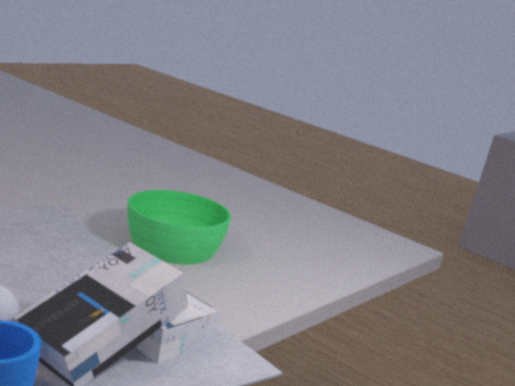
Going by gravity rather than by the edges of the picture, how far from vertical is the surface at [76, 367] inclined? 0°
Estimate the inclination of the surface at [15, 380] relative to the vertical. 4°
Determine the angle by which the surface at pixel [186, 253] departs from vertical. 19°
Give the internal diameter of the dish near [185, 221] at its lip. 12 cm
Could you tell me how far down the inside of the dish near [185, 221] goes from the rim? 5 cm
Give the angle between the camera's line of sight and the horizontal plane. 17°
